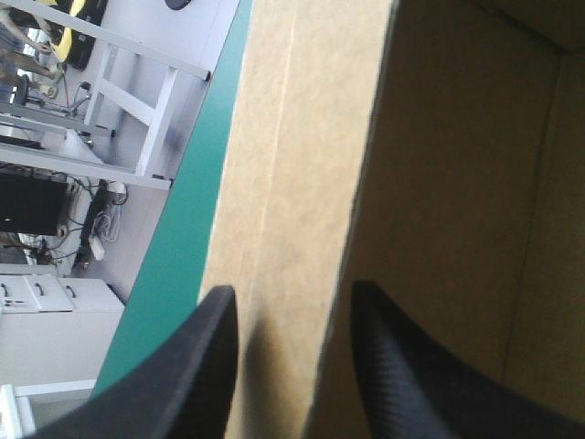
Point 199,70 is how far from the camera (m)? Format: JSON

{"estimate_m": 2.094}

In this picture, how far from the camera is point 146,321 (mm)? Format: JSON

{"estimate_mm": 565}

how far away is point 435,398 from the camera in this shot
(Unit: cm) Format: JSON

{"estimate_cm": 6.7}

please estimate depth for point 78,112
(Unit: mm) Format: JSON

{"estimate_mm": 3448}

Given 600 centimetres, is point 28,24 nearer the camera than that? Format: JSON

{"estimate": true}

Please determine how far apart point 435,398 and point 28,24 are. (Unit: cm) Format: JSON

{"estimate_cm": 430.9}

